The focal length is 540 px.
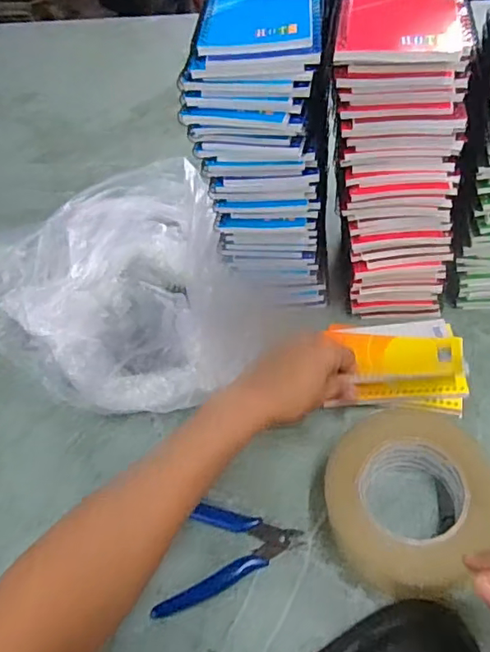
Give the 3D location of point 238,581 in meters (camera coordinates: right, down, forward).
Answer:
(-0.003, 0.198, 0.429)

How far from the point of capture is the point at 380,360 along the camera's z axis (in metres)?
0.489

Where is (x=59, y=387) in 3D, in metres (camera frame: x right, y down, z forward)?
(-0.182, 0.060, 0.554)

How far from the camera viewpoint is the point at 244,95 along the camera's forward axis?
39.5 cm

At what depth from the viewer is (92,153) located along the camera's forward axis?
0.849 meters

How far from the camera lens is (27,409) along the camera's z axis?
0.550 metres

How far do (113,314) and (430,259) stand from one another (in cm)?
30.3

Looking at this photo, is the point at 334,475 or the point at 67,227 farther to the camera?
the point at 67,227

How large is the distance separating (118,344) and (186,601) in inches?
8.88

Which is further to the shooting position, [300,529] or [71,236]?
[71,236]

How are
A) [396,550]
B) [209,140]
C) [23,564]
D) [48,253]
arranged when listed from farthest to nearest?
1. [48,253]
2. [209,140]
3. [396,550]
4. [23,564]

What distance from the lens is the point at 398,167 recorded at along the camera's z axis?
0.418 m

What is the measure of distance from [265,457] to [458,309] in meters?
0.249

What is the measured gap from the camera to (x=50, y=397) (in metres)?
0.554

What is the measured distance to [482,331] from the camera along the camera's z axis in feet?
1.713

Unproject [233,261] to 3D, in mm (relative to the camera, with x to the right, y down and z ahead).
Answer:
(-10, -67, 548)

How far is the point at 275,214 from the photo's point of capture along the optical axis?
0.485m

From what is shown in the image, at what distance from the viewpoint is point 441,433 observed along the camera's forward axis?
40.5cm

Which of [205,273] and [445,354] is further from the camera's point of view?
[205,273]

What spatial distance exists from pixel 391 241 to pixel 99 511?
32.4cm

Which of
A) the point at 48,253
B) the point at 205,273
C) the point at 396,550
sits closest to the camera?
the point at 396,550

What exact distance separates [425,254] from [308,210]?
117 mm

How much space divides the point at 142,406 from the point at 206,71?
0.905ft
